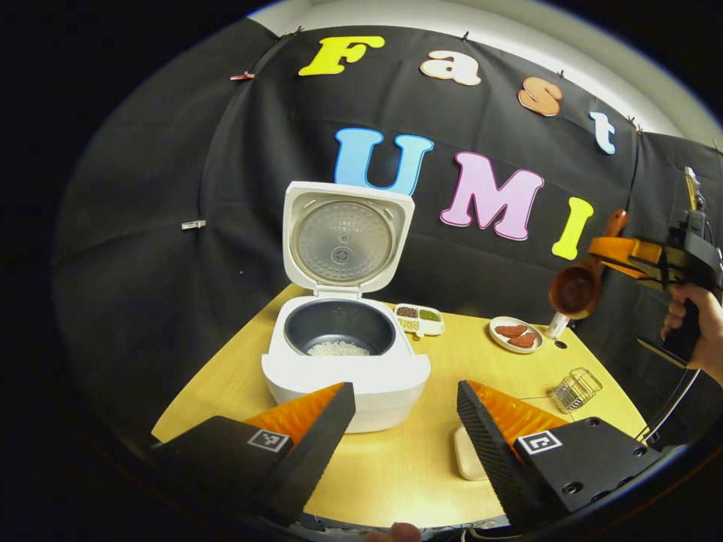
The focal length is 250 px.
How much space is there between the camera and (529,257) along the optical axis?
0.762 m

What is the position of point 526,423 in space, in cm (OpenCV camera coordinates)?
(7.2, 8.2, 7.0)

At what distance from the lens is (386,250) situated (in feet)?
1.572

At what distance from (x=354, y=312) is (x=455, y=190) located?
0.560 metres

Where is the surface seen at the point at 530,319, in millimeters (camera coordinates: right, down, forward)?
(741, 247, 856)

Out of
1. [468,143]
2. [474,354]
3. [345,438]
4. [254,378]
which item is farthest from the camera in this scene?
[468,143]

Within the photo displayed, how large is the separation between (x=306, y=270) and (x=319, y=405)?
389 millimetres

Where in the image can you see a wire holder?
(577, 388)

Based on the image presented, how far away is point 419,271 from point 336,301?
42.6cm

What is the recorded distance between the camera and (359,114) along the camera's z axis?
2.138 feet

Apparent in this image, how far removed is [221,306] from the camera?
0.936m

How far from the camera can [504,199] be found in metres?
0.699

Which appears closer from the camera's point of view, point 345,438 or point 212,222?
point 345,438

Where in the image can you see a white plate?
[515, 333]

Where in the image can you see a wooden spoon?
(577, 289)

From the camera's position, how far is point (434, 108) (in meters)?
0.611

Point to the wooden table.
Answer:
(418, 467)

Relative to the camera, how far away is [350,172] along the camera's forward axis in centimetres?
73.6

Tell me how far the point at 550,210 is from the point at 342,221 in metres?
0.798

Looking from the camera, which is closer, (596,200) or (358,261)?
(358,261)

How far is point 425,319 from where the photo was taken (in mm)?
718
